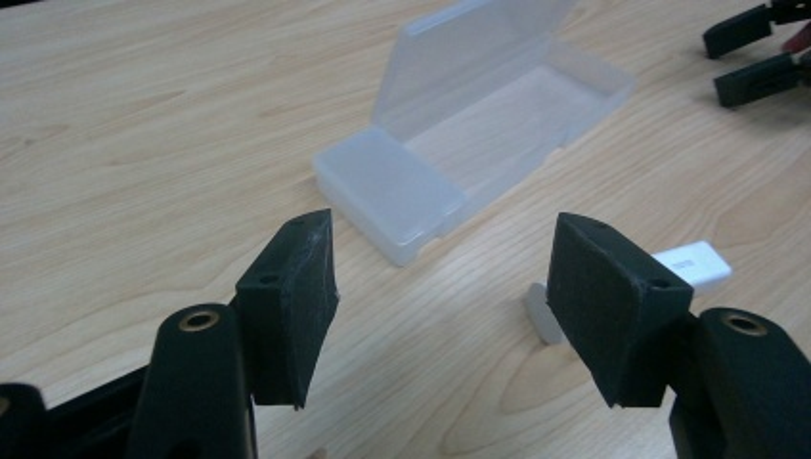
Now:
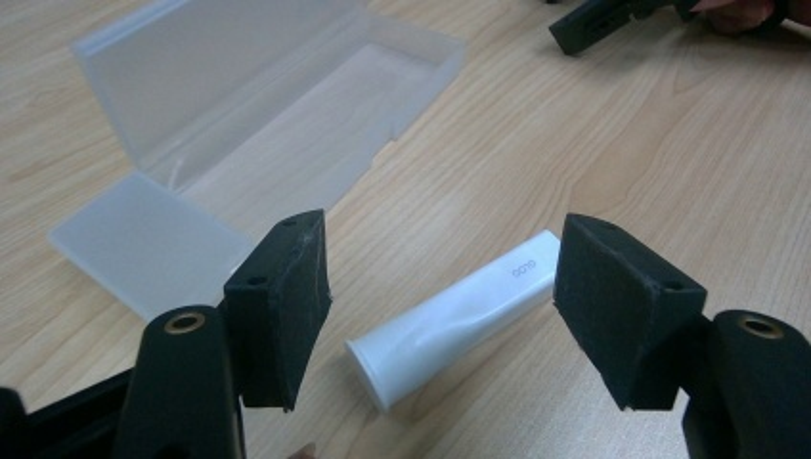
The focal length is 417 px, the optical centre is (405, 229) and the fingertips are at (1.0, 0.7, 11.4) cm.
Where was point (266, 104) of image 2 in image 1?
[460, 97]
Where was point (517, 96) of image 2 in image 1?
[673, 133]
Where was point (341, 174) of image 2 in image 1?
[521, 164]
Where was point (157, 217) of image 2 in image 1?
[393, 161]
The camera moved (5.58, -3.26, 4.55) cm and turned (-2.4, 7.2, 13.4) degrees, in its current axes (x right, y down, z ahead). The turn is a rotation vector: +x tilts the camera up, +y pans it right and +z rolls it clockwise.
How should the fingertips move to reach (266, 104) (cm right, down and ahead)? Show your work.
In image 1: (460, 97)
Lens distortion: small
With the camera's turn undone = (460, 97) rotated by (2.4, -7.2, -13.4) degrees = (374, 75)
Parallax in x = 374 − 266 = 108 px
Pixels from centre = 374 − 405 = -31 px
Depth = (focal length × move right − pixels from centre × move ahead) / parallax = (417 × 5.58 − (-31) × 4.55) / 108 = (2326.86 − (-141.05)) / 108 = 2467.91 / 108 = 22.9 cm
Right of the camera ≈ -7.7 cm
Down from the camera ≈ -7.0 cm
Offset = (right, down, depth) − fingertips = (-7.7, -7.0, 22.9) − (1.0, 0.7, 11.4) = (-8.7, -7.7, 11.5) cm
Between the fingers? no
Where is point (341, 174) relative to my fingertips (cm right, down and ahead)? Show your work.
In image 1: (521, 164)
Lens distortion: small
With the camera's turn undone = (521, 164) rotated by (2.4, -7.2, -13.4) degrees = (448, 129)
Parallax in x = 448 − 341 = 107 px
Pixels from centre = 448 − 405 = 43 px
Depth = (focal length × move right − pixels from centre × move ahead) / parallax = (417 × 5.58 − 43 × 4.55) / 107 = (2326.86 − 195.65) / 107 = 2131.21 / 107 = 19.9 cm
Right of the camera = (x − centre x) × depth / focal length = (341 − 405) × 19.9 / 417 = -3.1 cm
Down from the camera = (y − centre y) × depth / focal length = (174 − 229) × 19.9 / 417 = -2.6 cm
Offset = (right, down, depth) − fingertips = (-3.1, -2.6, 19.9) − (1.0, 0.7, 11.4) = (-4.1, -3.3, 8.5) cm
Between the fingers? no
